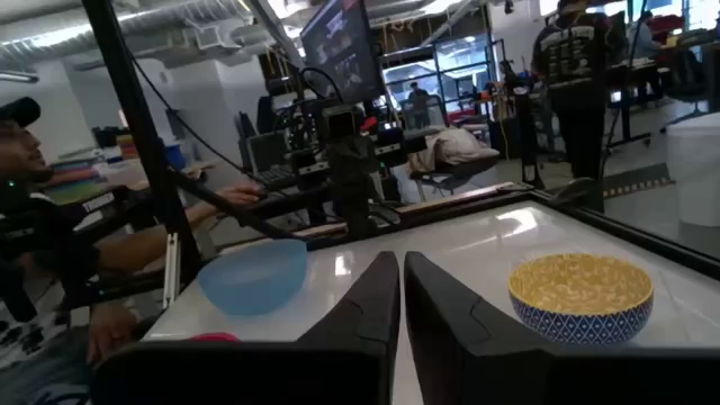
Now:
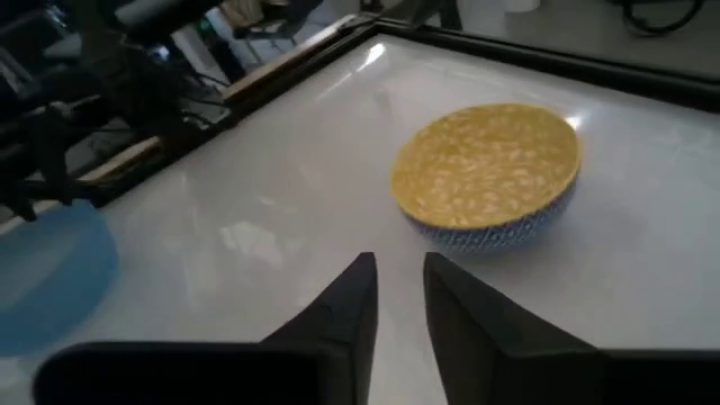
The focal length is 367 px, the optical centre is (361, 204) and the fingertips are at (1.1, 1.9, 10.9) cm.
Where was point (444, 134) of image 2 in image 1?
[557, 266]
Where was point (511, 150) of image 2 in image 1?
[609, 292]
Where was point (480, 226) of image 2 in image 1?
[563, 313]
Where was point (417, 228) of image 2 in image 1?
[517, 308]
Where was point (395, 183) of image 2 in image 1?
[512, 282]
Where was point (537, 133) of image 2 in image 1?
[629, 282]
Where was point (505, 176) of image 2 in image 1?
[600, 309]
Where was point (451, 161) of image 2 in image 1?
[559, 288]
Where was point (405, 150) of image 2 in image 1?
[525, 265]
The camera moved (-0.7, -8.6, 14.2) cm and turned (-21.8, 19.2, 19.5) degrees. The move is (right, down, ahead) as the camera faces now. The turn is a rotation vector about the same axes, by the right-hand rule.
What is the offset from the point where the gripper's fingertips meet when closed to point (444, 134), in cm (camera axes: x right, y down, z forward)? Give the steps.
Match in image 1: (557, 266)
Lens distortion: small
Without the rotation = (557, 266) rotated by (21.8, -19.2, -19.5) degrees = (409, 82)
Disparity in y = 82 − 134 = -52 px
Pixels from centre = 82 − 204 = -122 px
Depth = (focal length × move down − pixels from centre × move ahead) / disparity = (367 × (-8.6) − (-122) × 14.2) / (-52) = (-3156.2 − (-1732.4)) / (-52) = -1423.8 / (-52) = 27.4 cm
Right of the camera = (x − centre x) × depth / focal length = (444 − 361) × 27.4 / 367 = 6.2 cm
Down from the camera = (y − centre y) × depth / focal length = (134 − 204) × 27.4 / 367 = -5.2 cm
Offset = (right, down, depth) − fingertips = (6.2, -5.2, 27.4) − (1.1, 1.9, 10.9) = (5.1, -7.1, 16.5) cm
Would closing now pinch that exact spot? no
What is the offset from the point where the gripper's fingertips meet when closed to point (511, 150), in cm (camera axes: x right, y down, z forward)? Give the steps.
Match in image 1: (609, 292)
Lens distortion: small
Without the rotation = (609, 292) rotated by (21.8, -19.2, -19.5) degrees = (453, 92)
Disparity in x = 453 − 511 = -58 px
Pixels from centre = 453 − 361 = 92 px
Depth = (focal length × move right − pixels from centre × move ahead) / disparity = (367 × (-0.7) − 92 × 14.2) / (-58) = (-256.9 − 1306.4) / (-58) = -1563.3 / (-58) = 27.0 cm
Right of the camera = (x − centre x) × depth / focal length = (511 − 361) × 27.0 / 367 = 11.0 cm
Down from the camera = (y − centre y) × depth / focal length = (150 − 204) × 27.0 / 367 = -4.0 cm
Offset = (right, down, depth) − fingertips = (11.0, -4.0, 27.0) − (1.1, 1.9, 10.9) = (9.9, -5.9, 16.1) cm
Would closing now pinch that exact spot? no
